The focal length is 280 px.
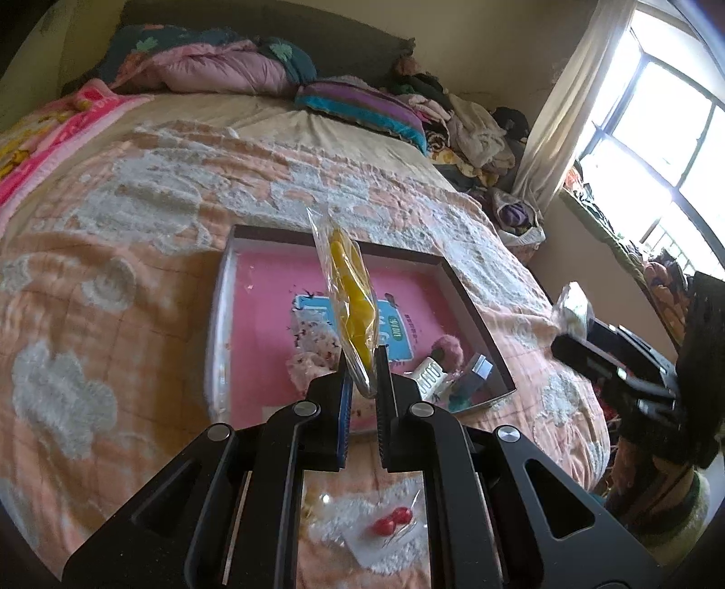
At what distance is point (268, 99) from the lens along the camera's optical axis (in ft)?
3.061

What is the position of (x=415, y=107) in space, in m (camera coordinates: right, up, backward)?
(0.305, 1.032, -1.330)

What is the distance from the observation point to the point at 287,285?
30.5cm

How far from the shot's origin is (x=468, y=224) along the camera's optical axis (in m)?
0.664

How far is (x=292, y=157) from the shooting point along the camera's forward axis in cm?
54.0

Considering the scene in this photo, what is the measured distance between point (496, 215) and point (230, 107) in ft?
4.673

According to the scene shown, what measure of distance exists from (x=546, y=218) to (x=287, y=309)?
1.908 metres

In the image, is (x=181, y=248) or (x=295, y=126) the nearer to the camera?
(x=181, y=248)

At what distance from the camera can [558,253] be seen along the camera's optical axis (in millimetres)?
1497

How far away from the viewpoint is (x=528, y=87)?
1.459 m

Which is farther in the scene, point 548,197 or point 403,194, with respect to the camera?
point 548,197

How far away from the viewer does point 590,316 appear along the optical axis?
0.507 ft

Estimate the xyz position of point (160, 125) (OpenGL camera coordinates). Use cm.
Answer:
(-50.2, 40.8, -47.0)

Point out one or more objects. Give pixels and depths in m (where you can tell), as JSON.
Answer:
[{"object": "peach patterned bedspread", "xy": [113, 281]}, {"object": "open pink-lined shallow box", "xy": [271, 312], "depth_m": 0.272}]

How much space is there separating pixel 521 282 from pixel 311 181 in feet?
1.641

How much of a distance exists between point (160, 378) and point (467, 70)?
8.379 ft

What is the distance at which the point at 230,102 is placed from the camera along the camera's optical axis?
783mm

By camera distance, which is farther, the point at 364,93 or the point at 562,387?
the point at 364,93
